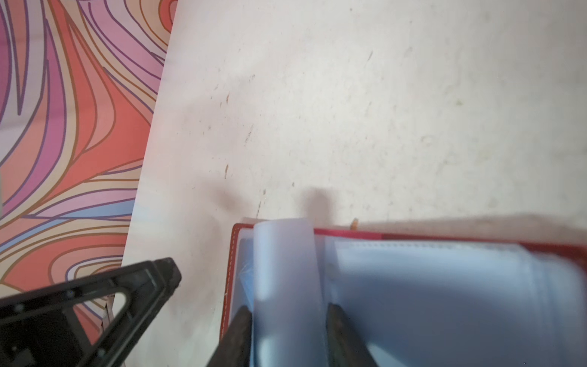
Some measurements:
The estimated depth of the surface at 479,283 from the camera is 6.7 centimetres.
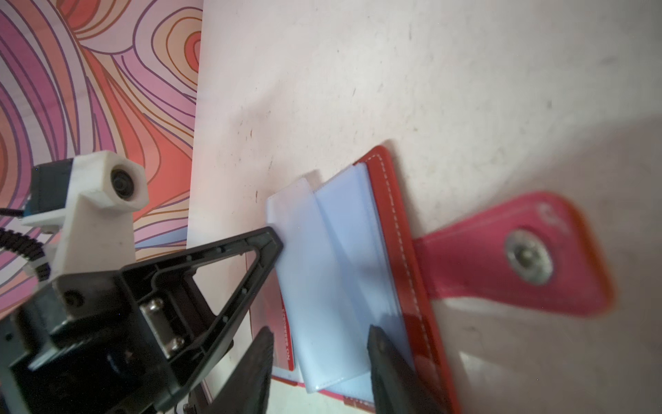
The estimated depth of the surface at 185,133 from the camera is 51.2 centimetres.
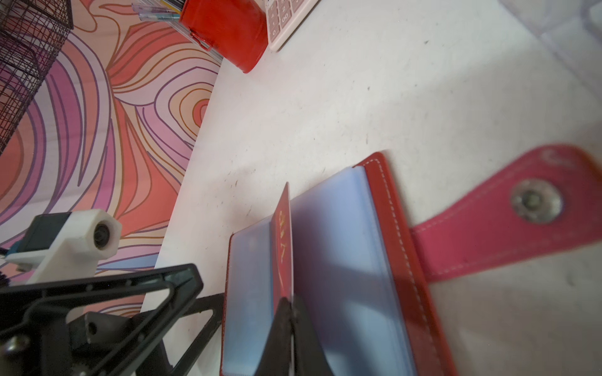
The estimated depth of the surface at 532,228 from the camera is 6.8 centimetres.
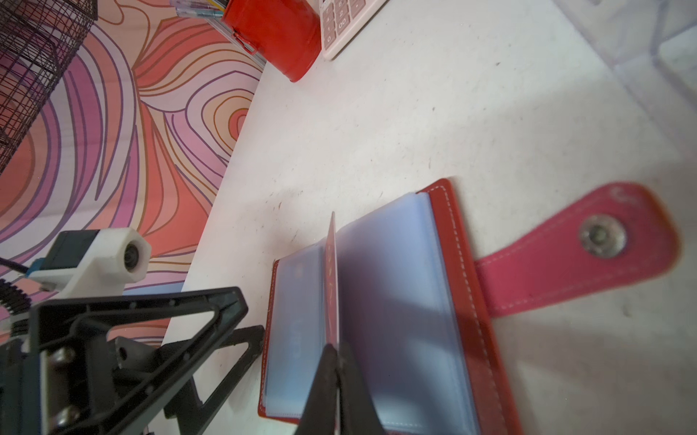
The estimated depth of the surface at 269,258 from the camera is 24.4 centimetres.
